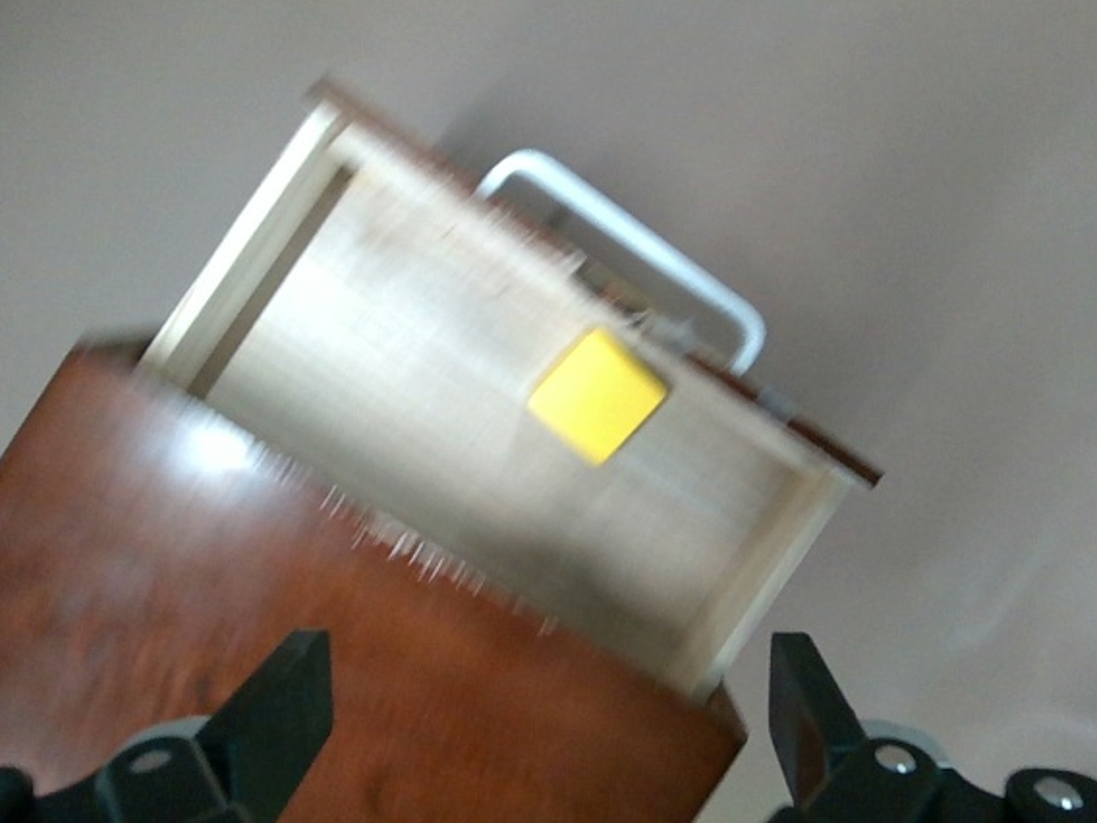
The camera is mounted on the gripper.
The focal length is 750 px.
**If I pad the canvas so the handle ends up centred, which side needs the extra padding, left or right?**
right

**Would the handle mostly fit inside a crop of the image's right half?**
yes

